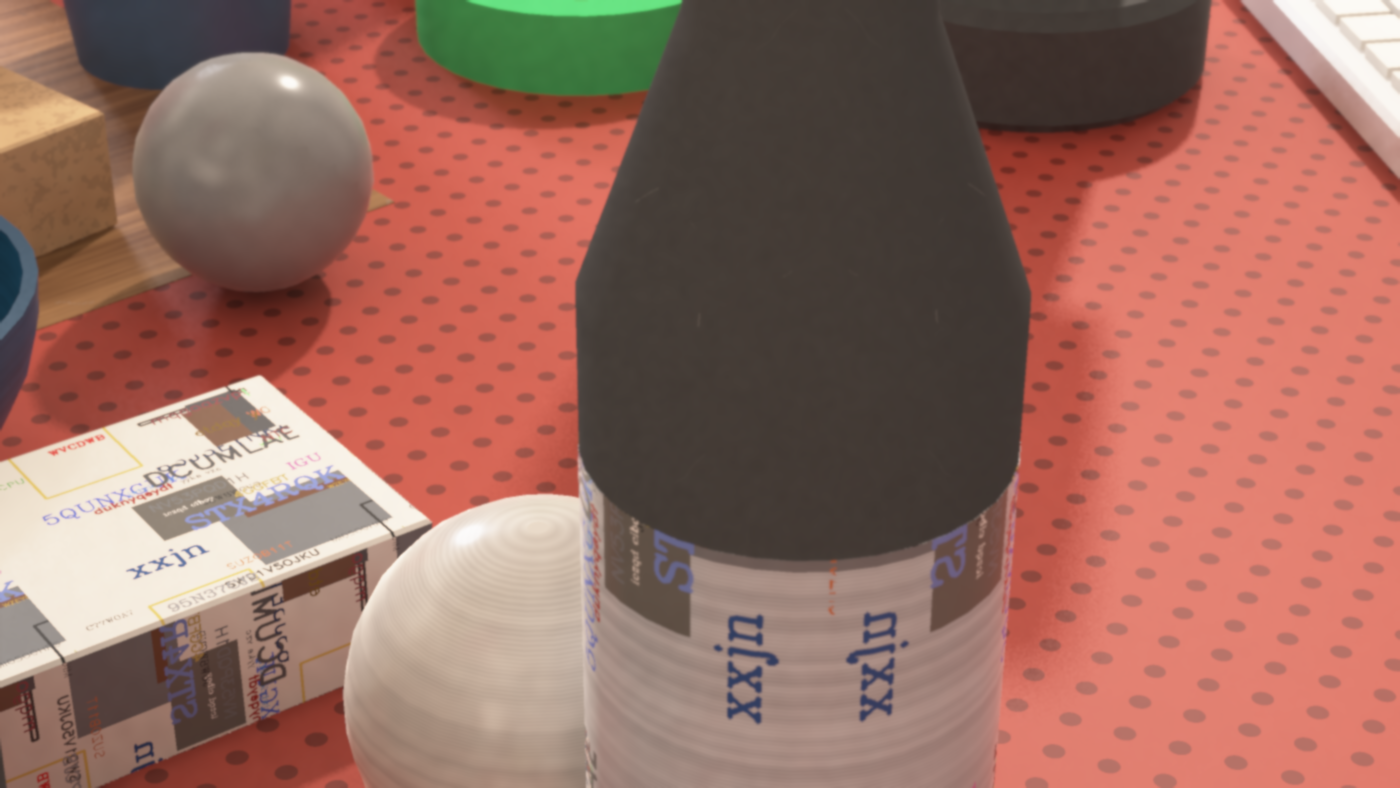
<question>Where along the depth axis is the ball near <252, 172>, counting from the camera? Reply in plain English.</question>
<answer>Estimated at 23.3 inches.</answer>
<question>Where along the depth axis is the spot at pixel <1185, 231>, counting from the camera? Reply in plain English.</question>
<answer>Estimated at 25.9 inches.</answer>
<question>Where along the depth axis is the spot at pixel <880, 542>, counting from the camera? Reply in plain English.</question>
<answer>Estimated at 12.9 inches.</answer>
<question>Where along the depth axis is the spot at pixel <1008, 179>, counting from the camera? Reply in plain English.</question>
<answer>Estimated at 26.9 inches.</answer>
